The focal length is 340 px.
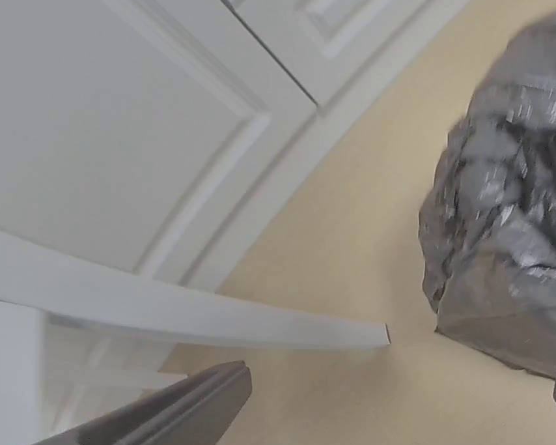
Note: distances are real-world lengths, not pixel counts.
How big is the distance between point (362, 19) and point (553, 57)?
0.325 meters

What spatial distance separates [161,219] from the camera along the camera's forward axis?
1.460ft

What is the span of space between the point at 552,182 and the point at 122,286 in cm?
21.7

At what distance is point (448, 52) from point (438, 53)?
17mm

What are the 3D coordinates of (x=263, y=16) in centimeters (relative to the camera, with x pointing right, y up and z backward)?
(-2.8, 22.1, -34.2)

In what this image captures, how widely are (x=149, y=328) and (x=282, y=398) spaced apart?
0.361 meters

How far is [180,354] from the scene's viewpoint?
1.993 feet

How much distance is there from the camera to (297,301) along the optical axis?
48.3cm

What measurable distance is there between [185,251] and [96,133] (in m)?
0.204

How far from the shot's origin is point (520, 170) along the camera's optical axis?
12.7 centimetres

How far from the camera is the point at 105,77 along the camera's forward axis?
314 millimetres

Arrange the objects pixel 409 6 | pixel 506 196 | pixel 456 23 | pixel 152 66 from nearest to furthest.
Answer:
1. pixel 506 196
2. pixel 152 66
3. pixel 409 6
4. pixel 456 23

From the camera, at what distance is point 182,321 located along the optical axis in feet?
0.557

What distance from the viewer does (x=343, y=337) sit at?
289 millimetres

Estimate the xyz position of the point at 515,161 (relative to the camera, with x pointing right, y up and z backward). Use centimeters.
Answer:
(10.6, 2.8, -12.6)

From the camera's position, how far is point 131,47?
30.8 centimetres

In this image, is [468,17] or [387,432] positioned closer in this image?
[387,432]

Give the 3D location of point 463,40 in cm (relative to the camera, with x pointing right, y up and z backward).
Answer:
(27.6, 29.6, -43.6)

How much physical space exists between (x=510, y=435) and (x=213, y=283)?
1.558ft

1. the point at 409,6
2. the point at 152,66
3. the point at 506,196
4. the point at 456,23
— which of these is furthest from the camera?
the point at 456,23

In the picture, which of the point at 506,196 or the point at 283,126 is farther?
the point at 283,126

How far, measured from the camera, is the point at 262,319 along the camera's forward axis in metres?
0.221
